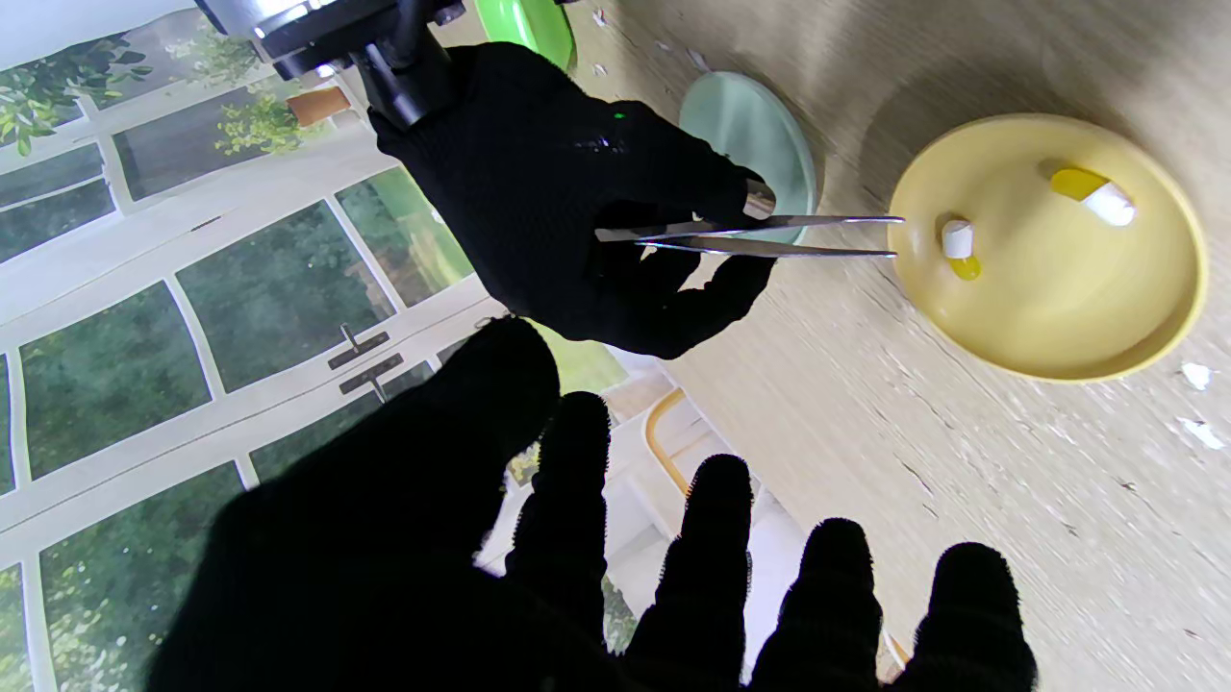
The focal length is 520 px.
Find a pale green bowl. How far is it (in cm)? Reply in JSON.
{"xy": [756, 135], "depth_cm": 24.8}
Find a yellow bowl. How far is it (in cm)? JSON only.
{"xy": [1048, 244], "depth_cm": 17.3}
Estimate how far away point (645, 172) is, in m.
0.157
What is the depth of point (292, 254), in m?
0.721
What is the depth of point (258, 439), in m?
0.631
